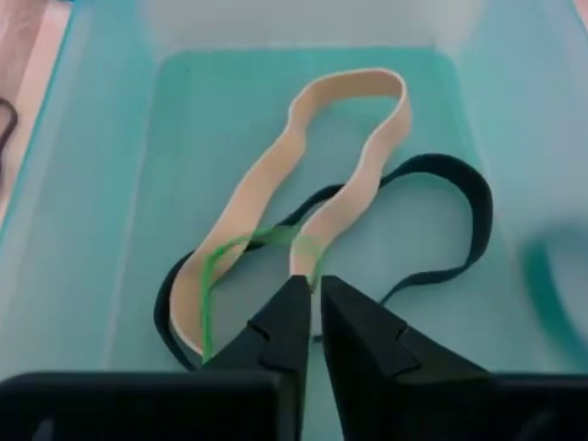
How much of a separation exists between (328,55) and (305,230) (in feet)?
0.388

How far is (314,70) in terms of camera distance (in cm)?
22.1

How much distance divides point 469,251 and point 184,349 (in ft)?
0.410

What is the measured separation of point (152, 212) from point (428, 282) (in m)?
0.125

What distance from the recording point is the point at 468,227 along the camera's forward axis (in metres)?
0.179

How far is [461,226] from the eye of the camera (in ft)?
0.590

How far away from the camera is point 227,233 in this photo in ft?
0.537

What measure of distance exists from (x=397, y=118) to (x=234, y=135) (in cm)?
7.9

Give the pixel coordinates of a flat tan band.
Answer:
[336, 159]

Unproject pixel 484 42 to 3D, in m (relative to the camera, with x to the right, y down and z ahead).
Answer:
(0.094, -0.088, 0.201)

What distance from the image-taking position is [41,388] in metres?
0.034

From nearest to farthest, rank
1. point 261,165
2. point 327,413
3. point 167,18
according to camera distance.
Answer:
point 327,413 < point 261,165 < point 167,18

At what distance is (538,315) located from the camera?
0.160 metres

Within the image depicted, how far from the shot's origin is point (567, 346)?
15.0cm

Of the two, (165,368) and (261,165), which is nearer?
(165,368)

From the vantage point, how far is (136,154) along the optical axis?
7.53 inches

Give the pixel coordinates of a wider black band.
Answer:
[479,203]

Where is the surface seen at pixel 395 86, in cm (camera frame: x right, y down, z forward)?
(4.7, -6.2, 18.7)

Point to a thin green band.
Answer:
[207, 292]

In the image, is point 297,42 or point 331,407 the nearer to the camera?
point 331,407
